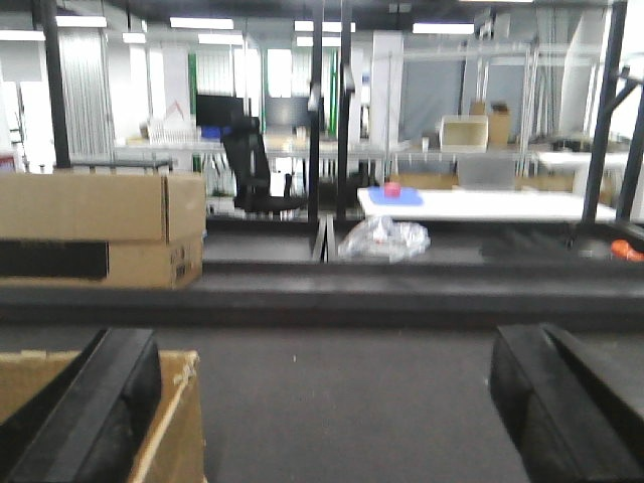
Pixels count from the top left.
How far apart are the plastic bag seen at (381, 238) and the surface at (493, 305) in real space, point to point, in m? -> About 0.706 meters, straight-line.
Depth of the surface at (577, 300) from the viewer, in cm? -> It's about 92.5 centimeters away.
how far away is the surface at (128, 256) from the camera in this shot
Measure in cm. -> Approximately 94.7 centimeters.
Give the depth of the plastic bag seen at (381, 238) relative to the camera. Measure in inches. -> It's 63.6 inches away.
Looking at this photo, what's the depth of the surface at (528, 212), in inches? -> The camera is 82.3 inches from the surface at (528, 212).
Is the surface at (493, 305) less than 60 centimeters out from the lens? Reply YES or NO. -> NO.
